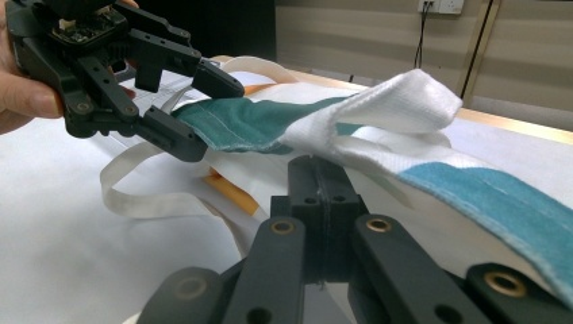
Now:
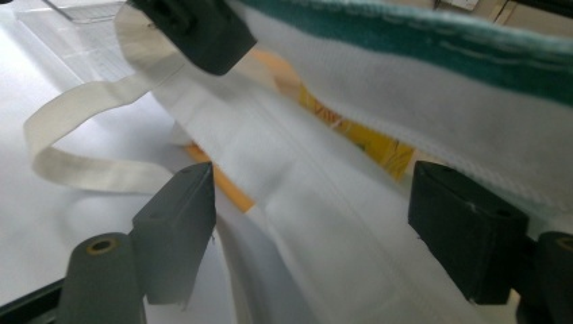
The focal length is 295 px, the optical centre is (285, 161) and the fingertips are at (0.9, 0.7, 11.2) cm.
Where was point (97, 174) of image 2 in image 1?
[145, 206]
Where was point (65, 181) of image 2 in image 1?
[125, 213]
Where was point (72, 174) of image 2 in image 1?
[128, 208]
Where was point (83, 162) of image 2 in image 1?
[134, 199]
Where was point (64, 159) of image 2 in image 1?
[122, 198]
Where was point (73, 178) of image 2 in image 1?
[130, 211]
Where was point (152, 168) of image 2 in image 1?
[182, 195]
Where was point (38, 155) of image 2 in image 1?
[107, 194]
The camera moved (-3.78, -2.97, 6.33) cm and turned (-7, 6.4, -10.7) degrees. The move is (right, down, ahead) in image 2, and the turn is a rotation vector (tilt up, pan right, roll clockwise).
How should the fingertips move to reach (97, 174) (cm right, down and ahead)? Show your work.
Same point in image 1: (145, 206)
Lens distortion: small
With the camera's turn undone = (145, 206) rotated by (7, -6.4, 10.7) degrees = (100, 140)
Shift in y = 140 - 174 = -34 px
Pixels from centre = 140 - 161 = -21 px
Depth = (focal length * move down - pixels from centre * move ahead) / shift = (295 * (-2.97) - (-21) * 6.33) / (-34) = (-876.15 - (-132.93)) / (-34) = -743.22 / (-34) = 21.9 cm
Right of the camera = (x - centre x) * depth / focal length = (97 - 285) * 21.9 / 295 = -14.0 cm
Down from the camera = (y - centre y) * depth / focal length = (174 - 161) * 21.9 / 295 = 1.0 cm
From the fingertips = (right, down, depth) - fingertips = (-14.0, 1.0, 21.9) - (0.9, 0.7, 11.2) = (-14.9, 0.3, 10.7) cm
Would the fingertips close on that exact spot? no
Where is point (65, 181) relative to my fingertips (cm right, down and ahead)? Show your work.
Same point in image 1: (125, 213)
Lens distortion: small
With the camera's turn undone = (125, 213) rotated by (7, -6.4, 10.7) degrees = (77, 143)
Shift in y = 143 - 181 = -38 px
Pixels from centre = 143 - 161 = -18 px
Depth = (focal length * move down - pixels from centre * move ahead) / shift = (295 * (-2.97) - (-18) * 6.33) / (-38) = (-876.15 - (-113.94)) / (-38) = -762.21 / (-38) = 20.1 cm
Right of the camera ≈ -15.2 cm
Down from the camera ≈ 1.4 cm
From the fingertips = (right, down, depth) - fingertips = (-15.2, 1.4, 20.1) - (0.9, 0.7, 11.2) = (-16.1, 0.7, 8.9) cm
Would the fingertips close on that exact spot? no
